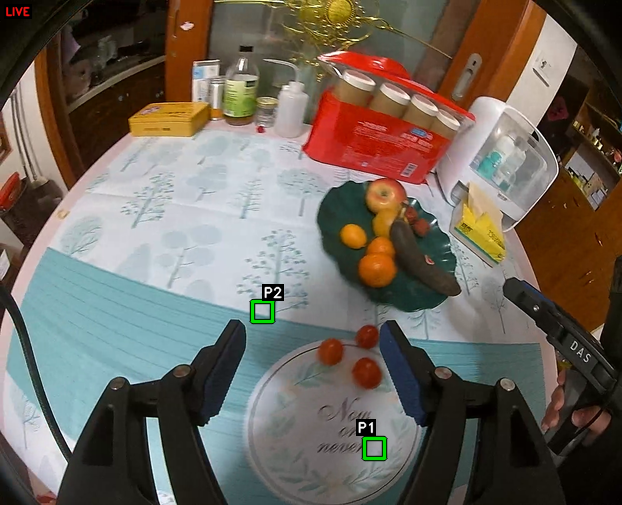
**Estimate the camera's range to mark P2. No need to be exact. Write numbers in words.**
Twenty-six centimetres

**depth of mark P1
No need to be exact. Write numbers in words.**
Twenty centimetres

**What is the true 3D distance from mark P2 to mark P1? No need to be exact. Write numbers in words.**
Twenty centimetres

